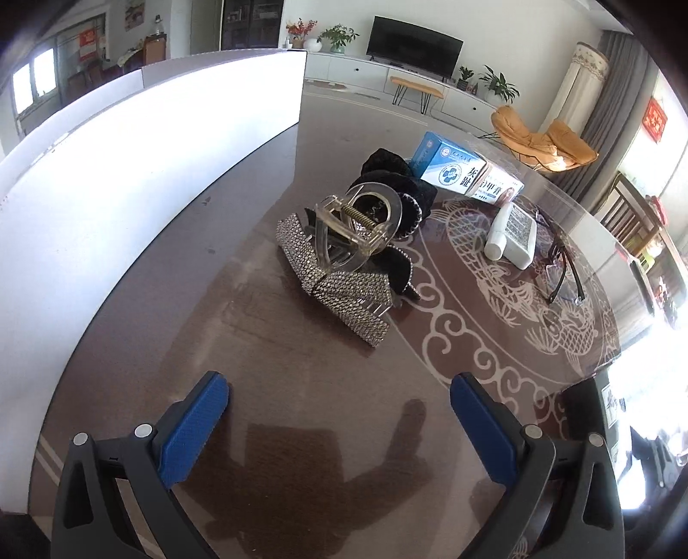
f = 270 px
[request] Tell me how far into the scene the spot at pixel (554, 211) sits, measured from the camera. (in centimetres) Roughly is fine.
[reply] 30
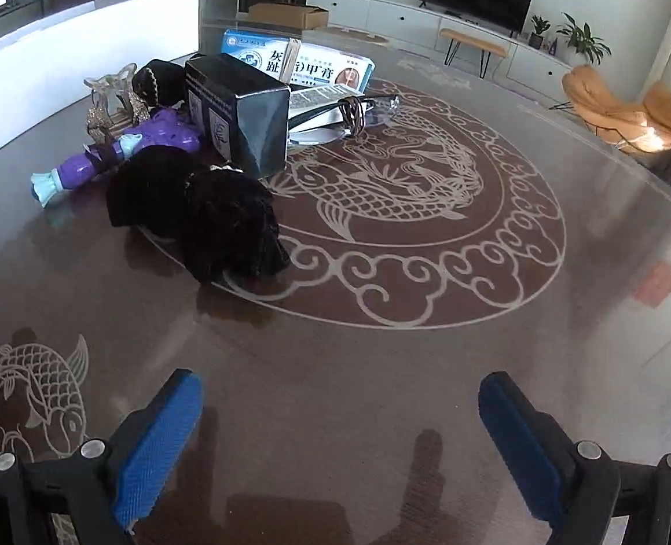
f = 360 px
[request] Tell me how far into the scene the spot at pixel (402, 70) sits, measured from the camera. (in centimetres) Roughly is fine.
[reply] 42
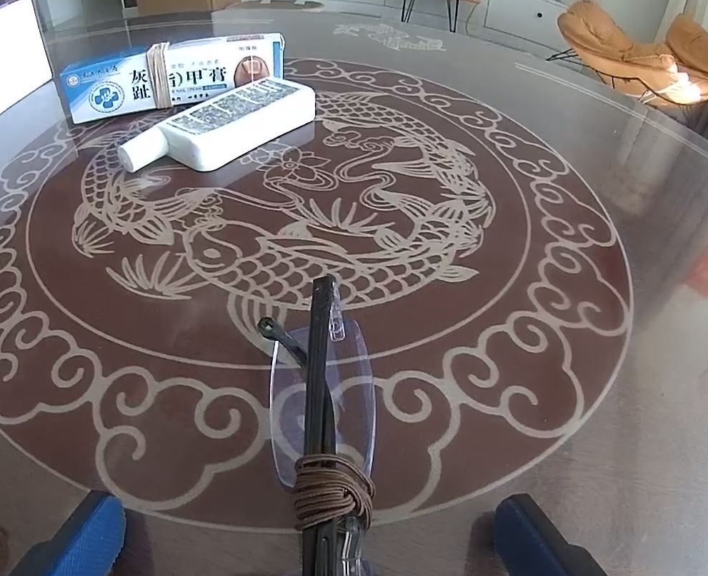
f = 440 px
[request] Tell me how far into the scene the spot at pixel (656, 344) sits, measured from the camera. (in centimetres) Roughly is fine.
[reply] 16
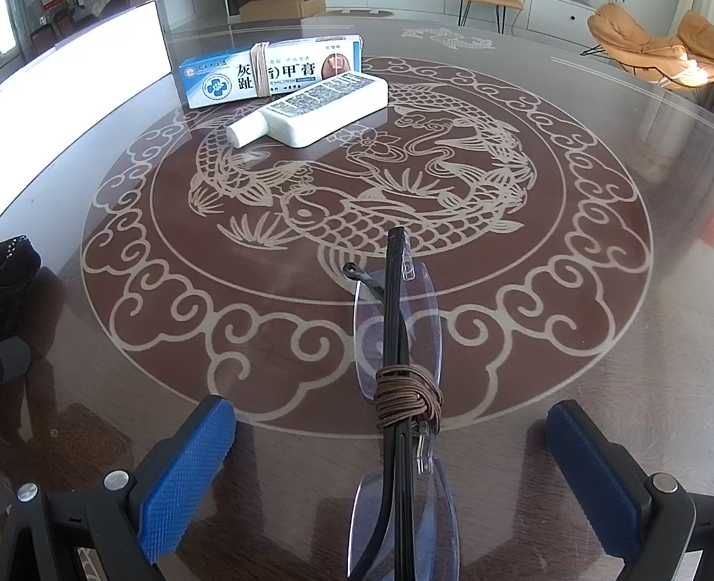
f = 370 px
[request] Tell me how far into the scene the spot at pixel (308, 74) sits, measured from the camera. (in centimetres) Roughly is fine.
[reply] 25
